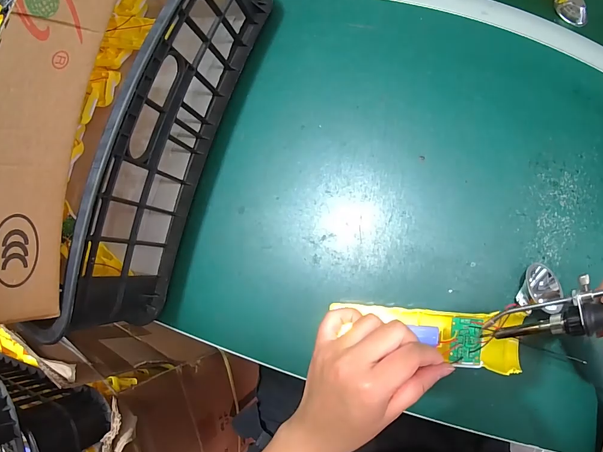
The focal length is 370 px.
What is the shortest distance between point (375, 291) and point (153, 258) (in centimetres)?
22.0

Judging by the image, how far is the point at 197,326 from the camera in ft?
1.137

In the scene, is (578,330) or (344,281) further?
(344,281)

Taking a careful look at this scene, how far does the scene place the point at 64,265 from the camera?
0.755 feet

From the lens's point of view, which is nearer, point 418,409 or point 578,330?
point 578,330

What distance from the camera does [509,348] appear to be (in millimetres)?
263

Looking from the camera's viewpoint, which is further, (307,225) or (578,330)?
(307,225)

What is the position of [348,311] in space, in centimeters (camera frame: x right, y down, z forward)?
(3.6, 6.5, 27.2)

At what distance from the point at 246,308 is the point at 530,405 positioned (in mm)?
280

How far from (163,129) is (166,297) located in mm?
164

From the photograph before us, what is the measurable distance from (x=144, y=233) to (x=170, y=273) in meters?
0.053

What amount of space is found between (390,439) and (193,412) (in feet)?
1.219

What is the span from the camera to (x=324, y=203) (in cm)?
32.9

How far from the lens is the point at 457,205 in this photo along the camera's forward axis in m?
0.299

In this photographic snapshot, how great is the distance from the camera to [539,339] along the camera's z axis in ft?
0.855

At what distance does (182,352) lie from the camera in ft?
2.048

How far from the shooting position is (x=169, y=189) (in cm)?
35.8

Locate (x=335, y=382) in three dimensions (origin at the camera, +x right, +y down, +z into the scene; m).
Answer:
(0.022, 0.103, 0.228)

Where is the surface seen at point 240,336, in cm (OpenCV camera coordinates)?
(-5.9, 10.3, 33.7)

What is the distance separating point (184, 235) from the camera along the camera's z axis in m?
0.358

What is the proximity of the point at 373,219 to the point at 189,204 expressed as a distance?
0.578 feet
